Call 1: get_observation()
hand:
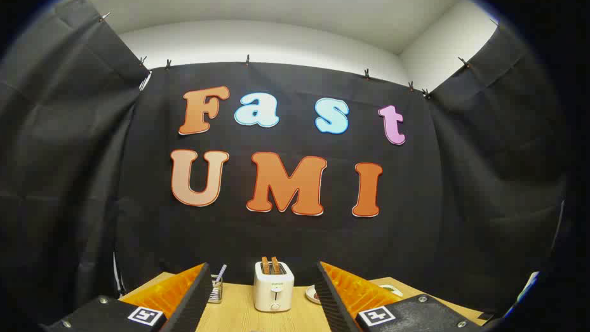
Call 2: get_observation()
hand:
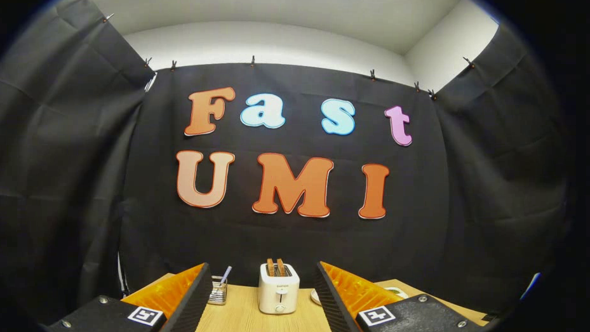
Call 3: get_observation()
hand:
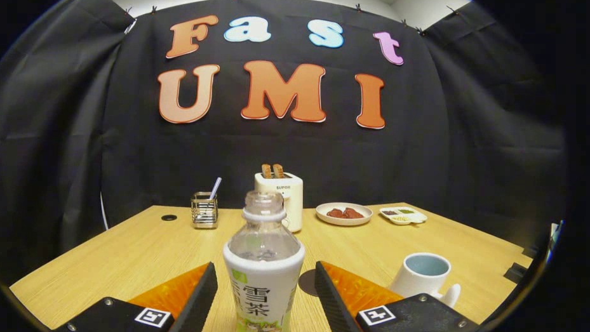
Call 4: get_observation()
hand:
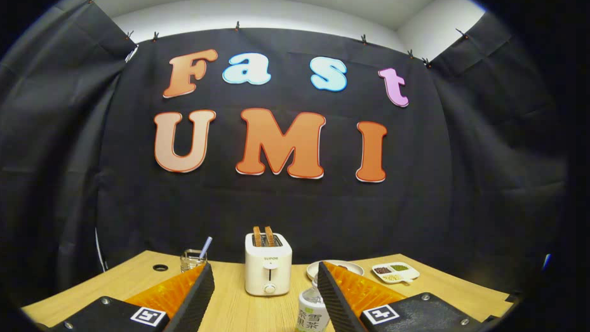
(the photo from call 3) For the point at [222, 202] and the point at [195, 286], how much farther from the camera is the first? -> The point at [222, 202] is farther by 27.0in.
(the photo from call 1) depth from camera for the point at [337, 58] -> Its depth is about 73.7in.
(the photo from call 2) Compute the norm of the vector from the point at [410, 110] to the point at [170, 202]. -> Close to 61.0in.
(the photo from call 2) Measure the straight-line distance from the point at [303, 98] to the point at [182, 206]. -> 35.0in or so.
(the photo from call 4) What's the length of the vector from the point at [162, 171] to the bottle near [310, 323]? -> Roughly 31.6in.
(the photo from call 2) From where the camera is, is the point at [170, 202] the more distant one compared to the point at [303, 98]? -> no
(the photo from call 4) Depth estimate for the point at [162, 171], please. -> The depth is 28.7in.
